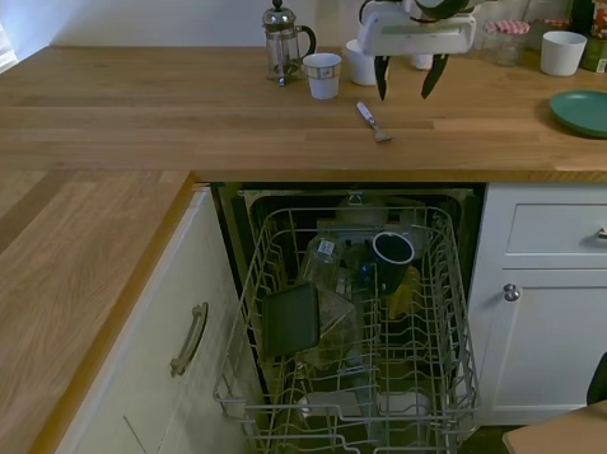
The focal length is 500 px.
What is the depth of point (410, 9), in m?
0.783
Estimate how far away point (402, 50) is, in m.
0.845
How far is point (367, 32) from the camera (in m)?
0.803
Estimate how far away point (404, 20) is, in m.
0.805
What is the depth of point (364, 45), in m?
0.819
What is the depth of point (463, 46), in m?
0.872
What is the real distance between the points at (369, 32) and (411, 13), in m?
0.072
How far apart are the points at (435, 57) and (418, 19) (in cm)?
9.6
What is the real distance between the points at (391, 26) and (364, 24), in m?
0.043
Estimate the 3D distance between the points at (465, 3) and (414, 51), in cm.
21.2
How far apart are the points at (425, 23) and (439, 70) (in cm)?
11.6
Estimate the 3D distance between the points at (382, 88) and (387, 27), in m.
0.119
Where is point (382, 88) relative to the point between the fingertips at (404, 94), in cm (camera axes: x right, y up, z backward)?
-4.1, 0.2, 3.9
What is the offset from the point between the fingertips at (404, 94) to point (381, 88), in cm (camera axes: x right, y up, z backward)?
-4.3, 0.2, 3.8
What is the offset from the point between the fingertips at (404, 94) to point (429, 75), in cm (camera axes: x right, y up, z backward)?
4.5, 2.9, 2.2
